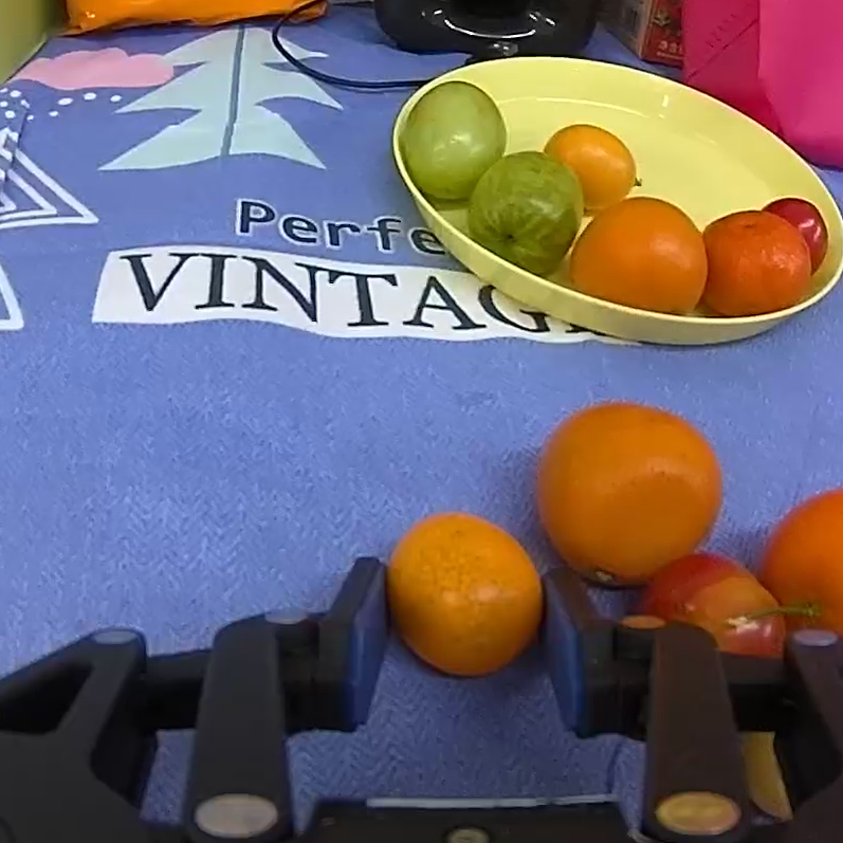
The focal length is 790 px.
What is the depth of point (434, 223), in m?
0.25
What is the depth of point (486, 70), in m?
0.34
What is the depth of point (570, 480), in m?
0.17
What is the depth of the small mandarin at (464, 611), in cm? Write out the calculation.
Physical span ≈ 3.1 cm
Edges: (464, 513), (464, 677)
Span in the image = 677 − 513 = 164 px
Depth = focal length × physical span ÷ span in the image = 790 × 3.1 ÷ 164 = 14.9 cm
